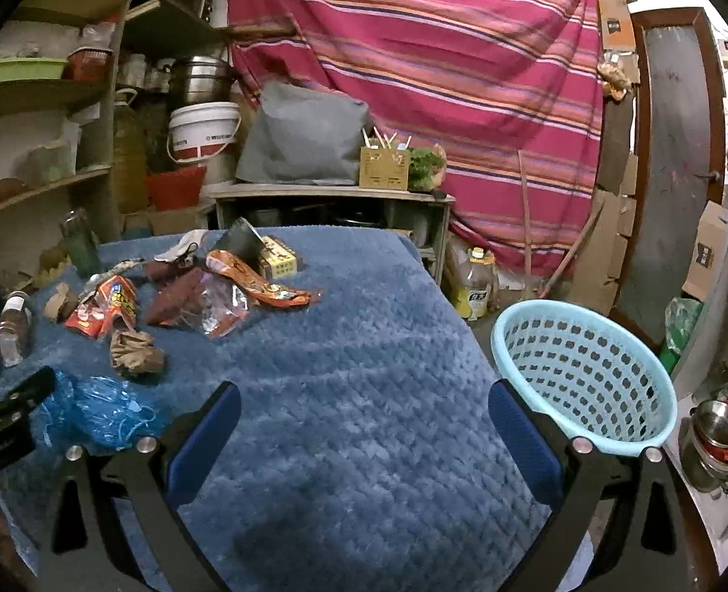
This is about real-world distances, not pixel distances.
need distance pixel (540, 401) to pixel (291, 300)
0.258 m.

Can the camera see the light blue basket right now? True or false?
True.

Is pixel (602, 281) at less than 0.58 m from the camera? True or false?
False.

